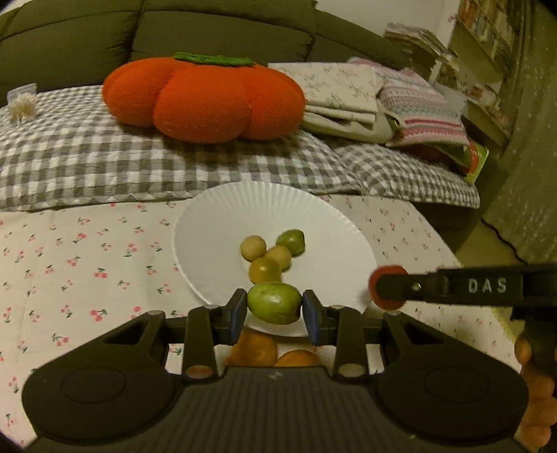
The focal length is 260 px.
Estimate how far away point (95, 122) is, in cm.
31.3
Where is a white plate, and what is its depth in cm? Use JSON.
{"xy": [337, 263], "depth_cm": 28.7}
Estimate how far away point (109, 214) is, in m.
0.273
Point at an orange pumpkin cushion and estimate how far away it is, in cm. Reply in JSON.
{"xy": [194, 102], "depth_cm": 28.2}
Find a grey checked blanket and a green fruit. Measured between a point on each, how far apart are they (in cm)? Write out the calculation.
Grey checked blanket: at (72, 156), depth ≈ 25.8 cm
Green fruit: at (275, 302), depth ≈ 14.3 cm
Gap in the image plane ≈ 30.7 cm
Depth gap = 25.8 − 14.3 = 11.5 cm
Total distance = √(gap in the image plane² + depth gap²) = √(30.7² + 11.5²) = 32.8 cm
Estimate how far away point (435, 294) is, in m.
0.108
